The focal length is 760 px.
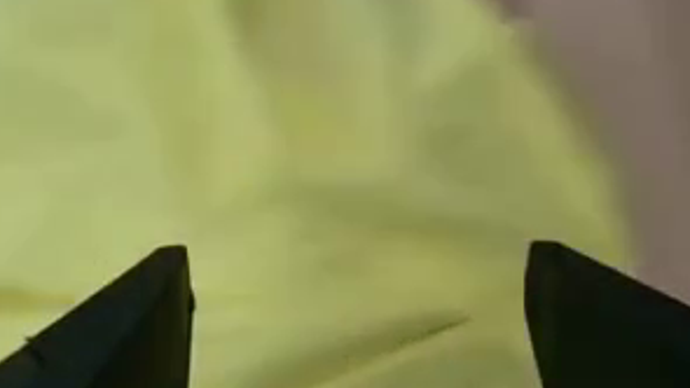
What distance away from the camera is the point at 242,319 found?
291 mm

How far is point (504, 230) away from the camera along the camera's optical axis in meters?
0.292

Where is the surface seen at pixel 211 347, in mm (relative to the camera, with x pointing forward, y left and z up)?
(288, 51, -58)

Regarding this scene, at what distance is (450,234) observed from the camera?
29.5 cm

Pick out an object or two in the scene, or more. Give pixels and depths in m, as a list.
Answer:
- shirt [139,141]: 0.312 m

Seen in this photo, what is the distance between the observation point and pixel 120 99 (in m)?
0.317

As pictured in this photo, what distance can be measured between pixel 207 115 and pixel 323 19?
0.062m

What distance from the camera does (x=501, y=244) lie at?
291 mm

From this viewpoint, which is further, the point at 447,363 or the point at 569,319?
the point at 447,363

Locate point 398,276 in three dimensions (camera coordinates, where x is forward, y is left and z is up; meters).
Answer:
(0.291, -0.020, -0.031)

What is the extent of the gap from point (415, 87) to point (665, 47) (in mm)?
100

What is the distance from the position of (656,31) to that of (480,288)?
0.126m

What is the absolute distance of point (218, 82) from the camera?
1.030ft

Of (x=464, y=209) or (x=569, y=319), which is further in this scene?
(x=464, y=209)

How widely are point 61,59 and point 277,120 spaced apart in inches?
4.07

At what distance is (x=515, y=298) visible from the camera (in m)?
0.284

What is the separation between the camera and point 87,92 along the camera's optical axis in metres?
0.320
